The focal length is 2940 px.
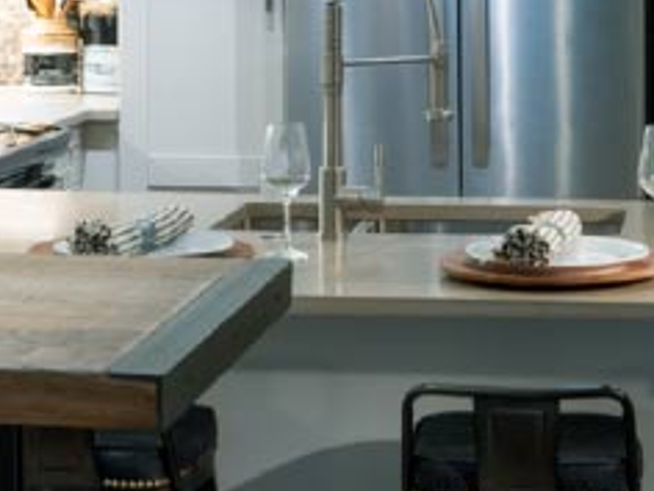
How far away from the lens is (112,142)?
686 centimetres

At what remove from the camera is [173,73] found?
6.55 m

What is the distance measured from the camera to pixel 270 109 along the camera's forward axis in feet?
21.3

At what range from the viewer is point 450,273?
3719 mm

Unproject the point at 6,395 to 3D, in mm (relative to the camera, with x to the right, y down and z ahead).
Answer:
(-221, 103, 2026)

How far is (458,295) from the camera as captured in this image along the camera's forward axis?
3.57 metres

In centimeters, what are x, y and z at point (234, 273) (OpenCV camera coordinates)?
(-8, 2, 251)

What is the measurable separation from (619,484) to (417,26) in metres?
2.75

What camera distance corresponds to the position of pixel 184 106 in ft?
21.5

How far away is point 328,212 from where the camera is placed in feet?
13.0

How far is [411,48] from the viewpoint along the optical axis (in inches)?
241

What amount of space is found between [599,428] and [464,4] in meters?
2.70

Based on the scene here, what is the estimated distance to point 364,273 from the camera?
380cm

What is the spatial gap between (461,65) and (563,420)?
2.71 metres

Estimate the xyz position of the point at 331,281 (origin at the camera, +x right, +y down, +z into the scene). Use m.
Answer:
(0.00, 0.05, 3.70)
